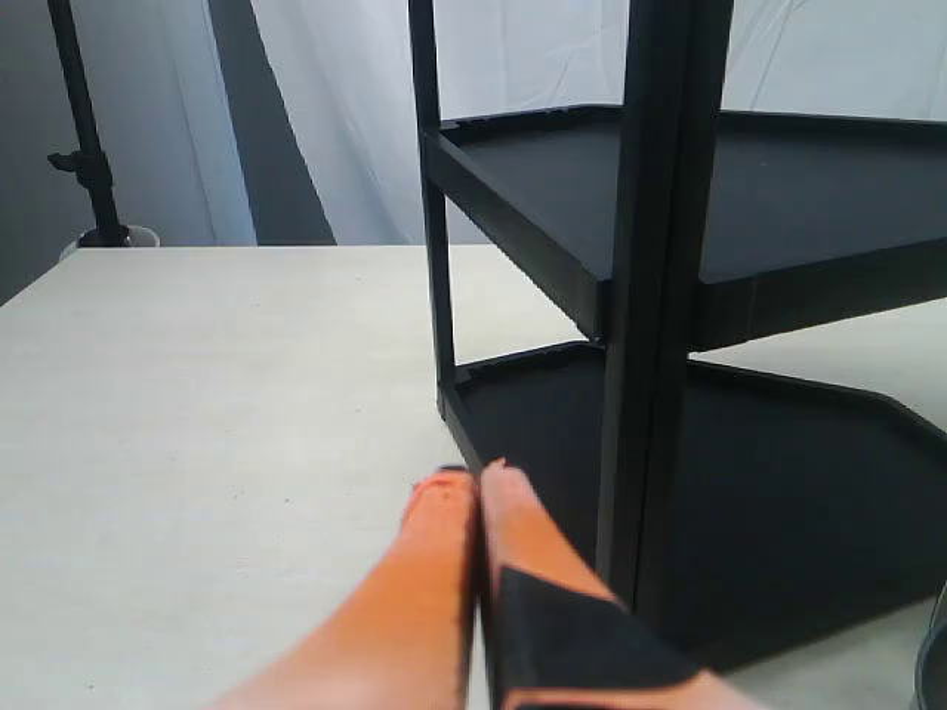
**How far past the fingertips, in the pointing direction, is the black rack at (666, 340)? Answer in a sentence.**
Depth-wise, along the approach, the black rack at (666, 340) lies in front of the fingers by 8.9 centimetres.

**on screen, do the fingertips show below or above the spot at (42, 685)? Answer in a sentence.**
In the image, the fingertips are above the spot at (42, 685).

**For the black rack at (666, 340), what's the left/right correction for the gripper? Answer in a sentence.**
The left-right offset of the black rack at (666, 340) with respect to the end effector is 5.3 centimetres right.

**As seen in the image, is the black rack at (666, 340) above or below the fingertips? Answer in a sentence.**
The black rack at (666, 340) appears above the fingertips in the image.

